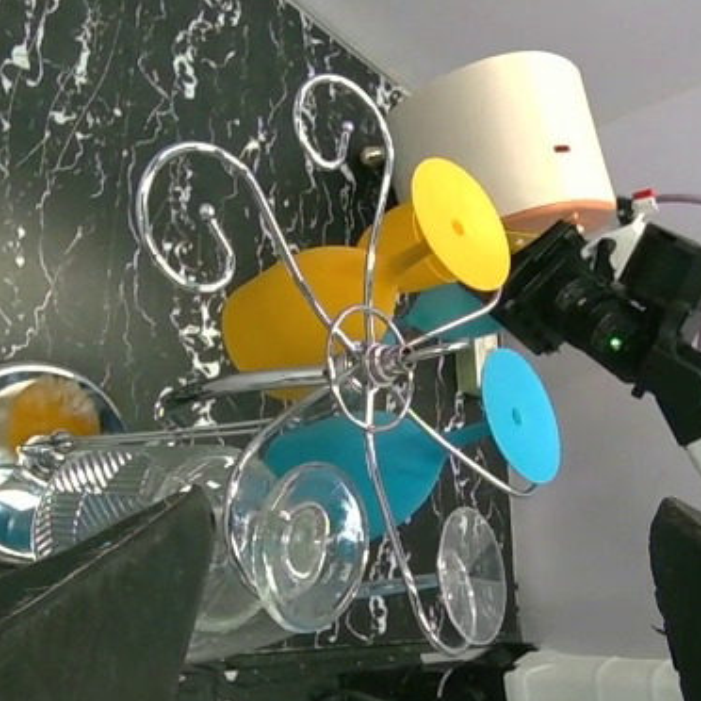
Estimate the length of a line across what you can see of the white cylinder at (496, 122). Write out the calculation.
Real size ≈ 17.2 cm
Edge pixels: (489, 59), (509, 227)
Size in the image = √((509 - 489)² + (227 - 59)²) = 169 px
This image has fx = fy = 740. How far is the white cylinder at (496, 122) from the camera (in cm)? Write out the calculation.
Distance from the camera = focal length × real size / size in the image = 740 × 17.2 / 169 = 75.3 cm
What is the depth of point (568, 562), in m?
0.991
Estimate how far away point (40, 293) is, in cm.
53.6
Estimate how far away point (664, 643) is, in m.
0.896
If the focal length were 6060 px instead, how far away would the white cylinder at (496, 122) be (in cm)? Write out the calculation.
Distance from the camera = focal length × real size / size in the image = 6060 × 17.2 / 169 = 616.8 cm
